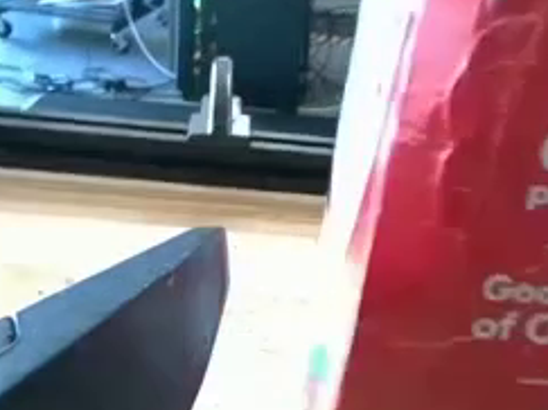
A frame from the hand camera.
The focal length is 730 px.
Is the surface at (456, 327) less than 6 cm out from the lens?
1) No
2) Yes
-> 1
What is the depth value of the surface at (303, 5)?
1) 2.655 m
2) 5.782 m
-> 1
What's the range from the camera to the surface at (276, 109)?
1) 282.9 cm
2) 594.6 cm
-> 1
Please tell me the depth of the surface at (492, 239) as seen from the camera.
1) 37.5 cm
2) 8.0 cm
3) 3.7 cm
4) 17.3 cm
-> 2
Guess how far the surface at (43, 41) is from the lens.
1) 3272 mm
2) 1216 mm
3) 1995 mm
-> 1
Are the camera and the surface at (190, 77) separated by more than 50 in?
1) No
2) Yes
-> 2
